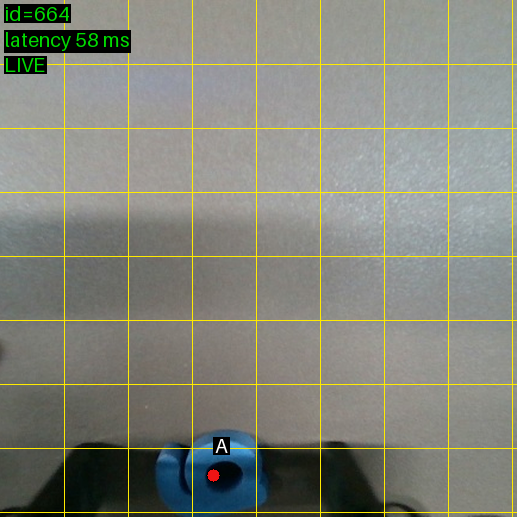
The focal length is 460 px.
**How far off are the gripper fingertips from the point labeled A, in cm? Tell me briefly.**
1.9 cm.

